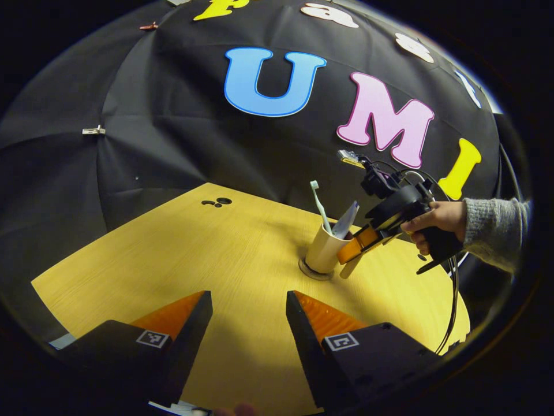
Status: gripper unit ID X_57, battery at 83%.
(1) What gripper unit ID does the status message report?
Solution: X_57
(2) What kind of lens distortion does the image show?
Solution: Strong fisheye distortion with dark corners
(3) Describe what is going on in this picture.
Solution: A hand in a grey knitted sleeve holds a black gripper device with orange fingers next to a light cup on a yellowish wooden table. The cup holds a toothbrush and another pointed item. Behind the table is a dark cloth backdrop with large colorful letters, and another pair of gripper fingers reaches in from the bottom of the view.
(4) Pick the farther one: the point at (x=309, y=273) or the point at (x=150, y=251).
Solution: The point at (x=309, y=273).
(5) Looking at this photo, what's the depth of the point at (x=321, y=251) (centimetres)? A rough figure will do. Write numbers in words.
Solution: Thirty-seven centimetres.
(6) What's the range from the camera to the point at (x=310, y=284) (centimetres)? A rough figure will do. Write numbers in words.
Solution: Thirty-four centimetres.
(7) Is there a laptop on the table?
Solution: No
